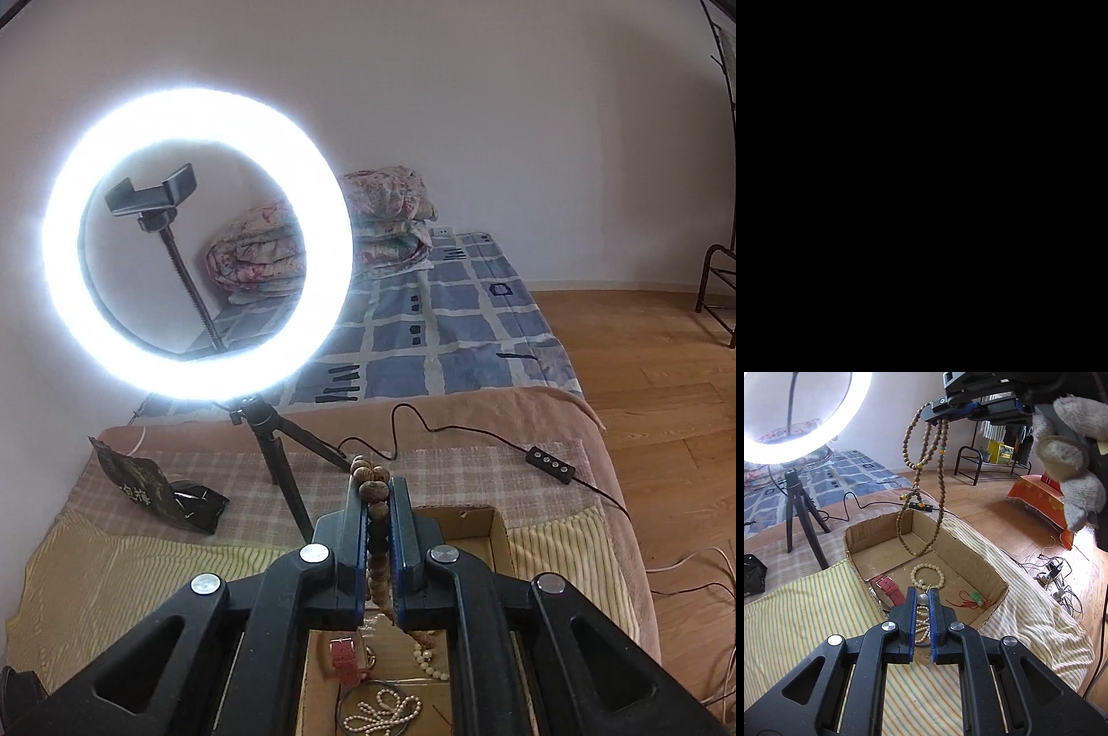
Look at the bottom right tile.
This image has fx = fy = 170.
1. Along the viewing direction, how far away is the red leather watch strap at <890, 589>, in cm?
22.0cm
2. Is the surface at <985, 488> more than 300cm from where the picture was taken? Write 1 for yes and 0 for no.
0
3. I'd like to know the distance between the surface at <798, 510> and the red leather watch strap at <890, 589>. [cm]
21.7cm
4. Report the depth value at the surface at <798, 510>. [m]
0.237m
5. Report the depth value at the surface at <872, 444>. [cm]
133.5cm
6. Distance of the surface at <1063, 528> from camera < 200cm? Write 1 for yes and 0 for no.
1
